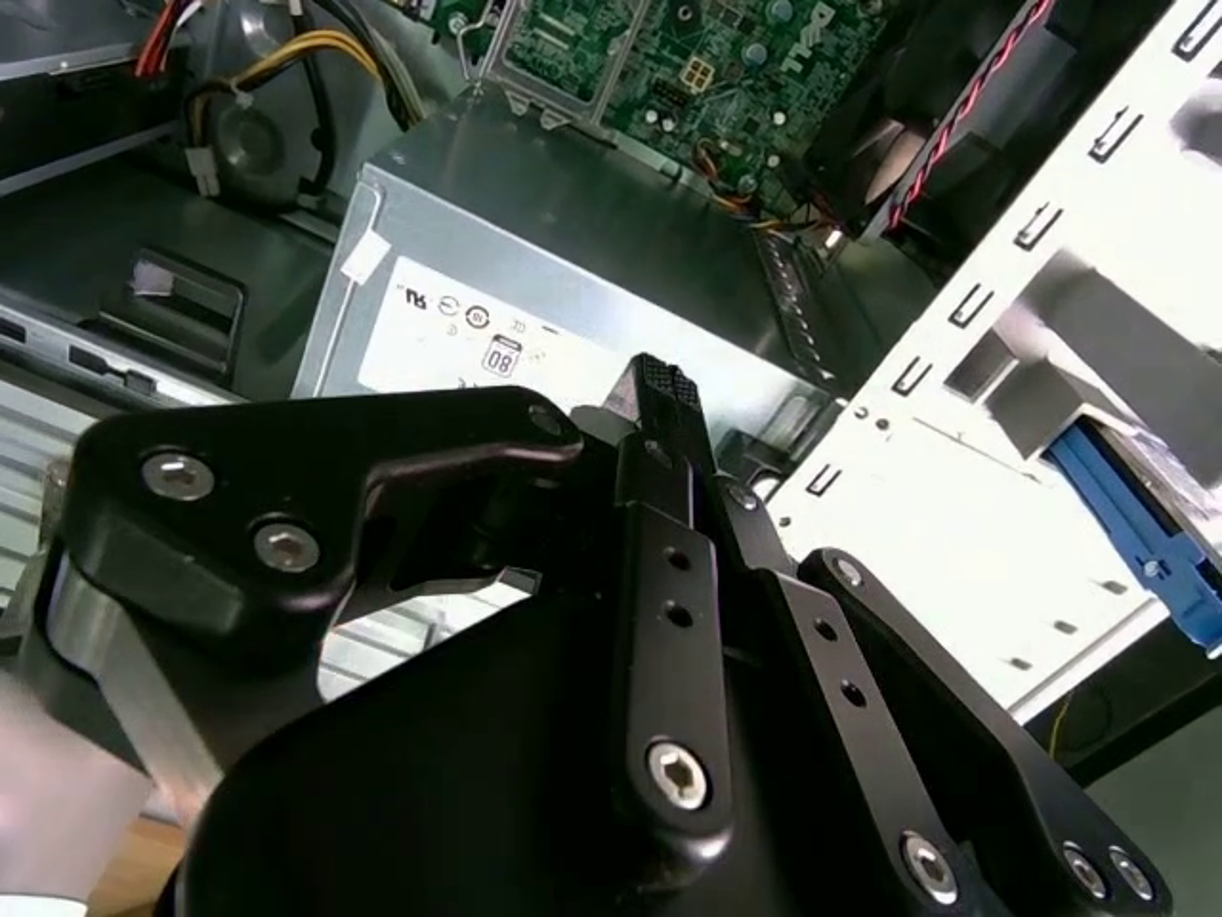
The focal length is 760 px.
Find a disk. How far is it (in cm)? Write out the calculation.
Position in the image: (1144, 537)
Opposite edges: (1124, 557), (1174, 515)
Size in pixels = sqrt((1174 - 1124)**2 + (557 - 515)**2) = 65 px
Actual size ~ 2.4 cm
Depth = focal length * actual size / size in pixels = 760 * 2.4 / 65 = 28.1 cm
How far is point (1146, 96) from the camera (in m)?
0.154
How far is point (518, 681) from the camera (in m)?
0.077
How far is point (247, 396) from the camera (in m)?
0.231
